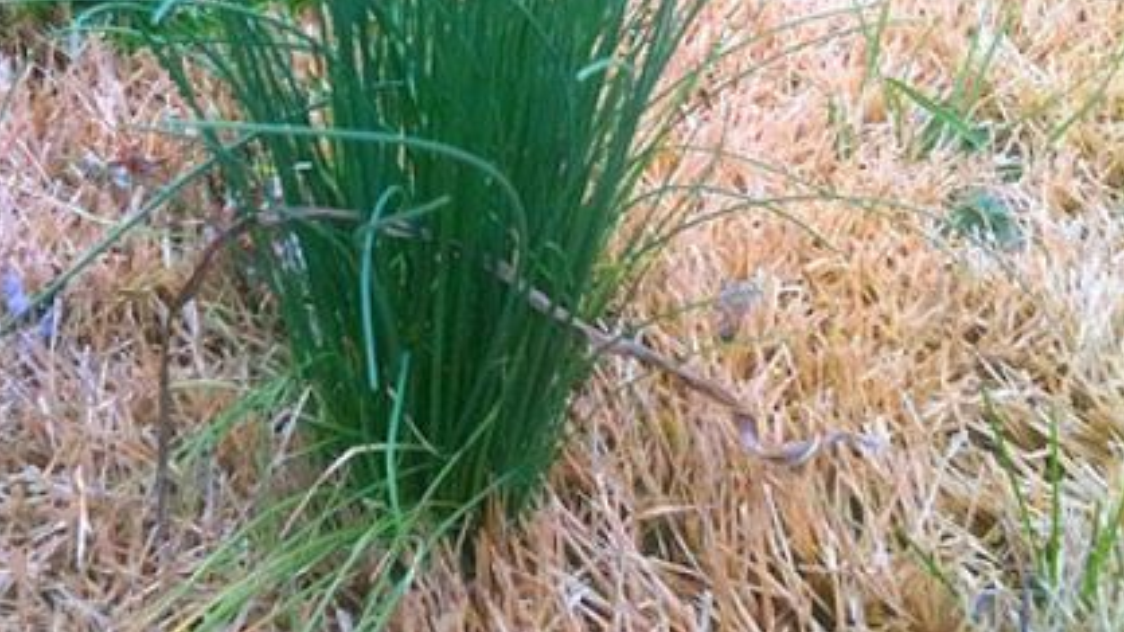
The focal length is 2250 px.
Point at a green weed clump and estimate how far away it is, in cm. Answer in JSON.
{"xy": [466, 1], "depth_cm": 51.6}
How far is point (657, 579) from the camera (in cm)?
56.0
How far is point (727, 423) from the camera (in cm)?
59.4
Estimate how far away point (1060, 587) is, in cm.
55.9
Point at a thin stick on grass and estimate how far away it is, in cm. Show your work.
Location: (517, 286)
Edge pixels: (168, 307), (877, 442)
Size in pixels = √((877 − 168)² + (442 − 307)²) = 722 px
True size ≈ 18.3 cm
Depth = focal length × true size / size in pixels = 2250 × 18.3 / 722 = 57.0 cm
